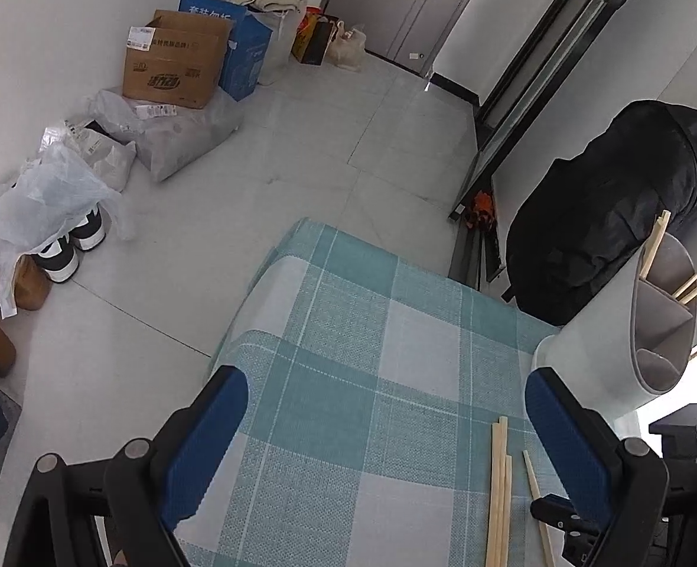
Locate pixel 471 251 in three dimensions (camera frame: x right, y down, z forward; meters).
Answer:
(0.368, -0.095, 1.046)

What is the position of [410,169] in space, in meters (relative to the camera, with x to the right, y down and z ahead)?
(0.221, -0.414, 1.270)

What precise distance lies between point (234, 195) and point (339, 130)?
56.1cm

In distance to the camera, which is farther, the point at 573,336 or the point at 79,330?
the point at 79,330

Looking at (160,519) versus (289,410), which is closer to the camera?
(160,519)

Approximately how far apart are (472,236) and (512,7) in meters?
1.697

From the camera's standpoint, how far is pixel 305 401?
222mm

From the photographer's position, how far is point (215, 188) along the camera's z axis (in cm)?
88.2

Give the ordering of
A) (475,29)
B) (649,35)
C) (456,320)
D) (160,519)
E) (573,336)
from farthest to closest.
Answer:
(475,29), (649,35), (456,320), (573,336), (160,519)

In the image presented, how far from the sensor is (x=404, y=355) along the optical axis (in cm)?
27.3

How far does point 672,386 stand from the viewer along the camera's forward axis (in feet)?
0.665

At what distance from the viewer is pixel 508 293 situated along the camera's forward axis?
0.794 m

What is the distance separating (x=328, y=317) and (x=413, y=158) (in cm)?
121.4

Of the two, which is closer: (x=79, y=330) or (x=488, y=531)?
(x=488, y=531)

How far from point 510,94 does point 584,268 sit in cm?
162.4

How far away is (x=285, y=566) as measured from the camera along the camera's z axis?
154 millimetres

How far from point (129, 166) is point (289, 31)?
0.831 m

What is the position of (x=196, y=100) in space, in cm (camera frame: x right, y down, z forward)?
(-42.0, -48.3, 82.8)

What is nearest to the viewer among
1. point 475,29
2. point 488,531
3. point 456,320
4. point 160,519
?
point 160,519

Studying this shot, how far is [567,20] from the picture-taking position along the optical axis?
1192 mm

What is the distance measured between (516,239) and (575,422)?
25.26 inches

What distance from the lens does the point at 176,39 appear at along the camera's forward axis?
26.78 inches

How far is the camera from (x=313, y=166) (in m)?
1.080
